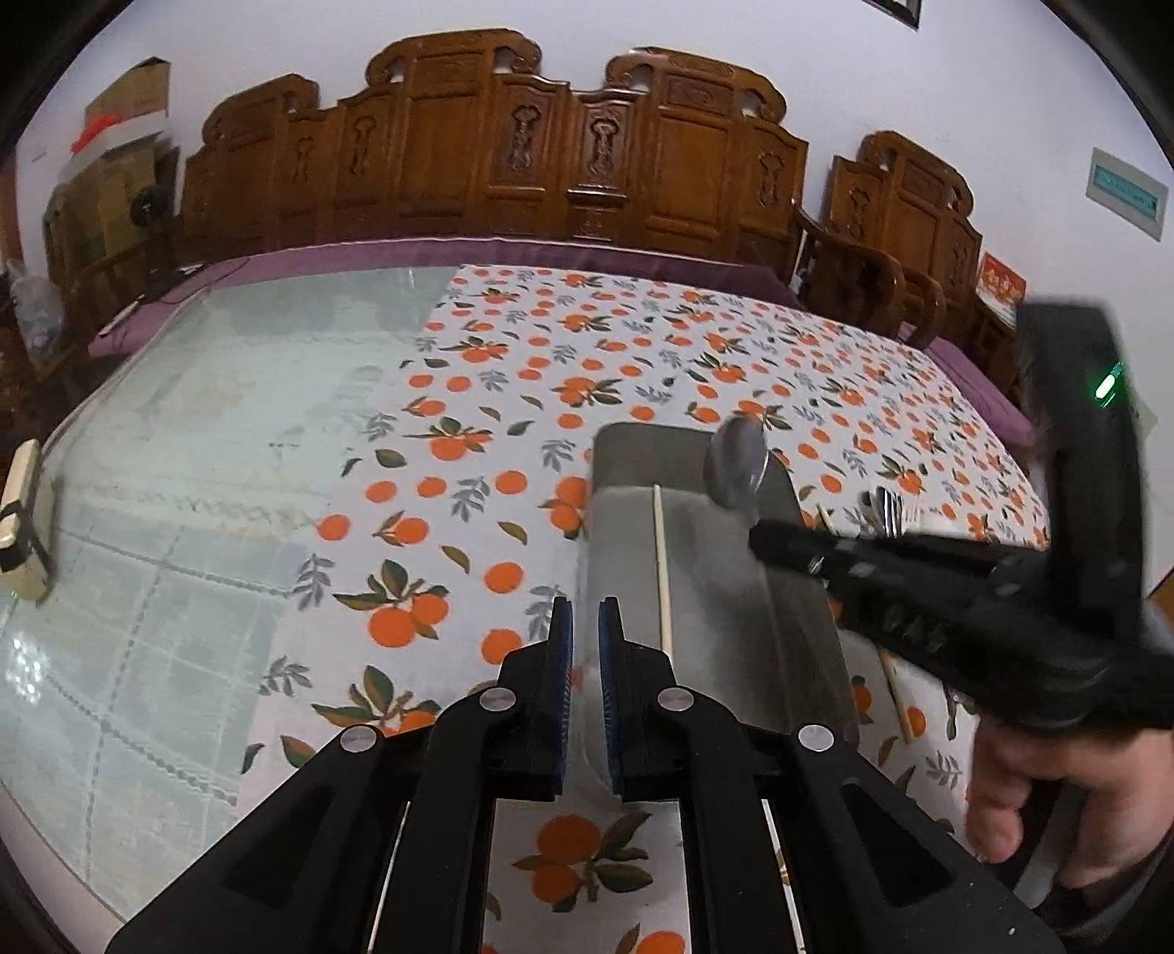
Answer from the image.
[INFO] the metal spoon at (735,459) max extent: 4.4 cm
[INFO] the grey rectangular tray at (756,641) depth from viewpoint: 23.6 cm
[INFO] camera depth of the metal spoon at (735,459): 19.9 cm
